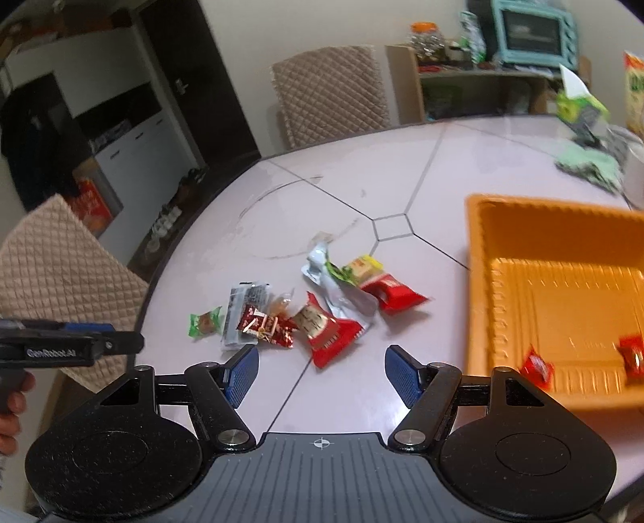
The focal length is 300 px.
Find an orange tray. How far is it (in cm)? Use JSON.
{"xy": [558, 280], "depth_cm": 24.3}
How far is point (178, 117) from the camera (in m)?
2.575
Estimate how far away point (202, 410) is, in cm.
6.5
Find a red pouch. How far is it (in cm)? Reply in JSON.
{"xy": [394, 297], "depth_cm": 25.4}
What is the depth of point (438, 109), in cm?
121.5
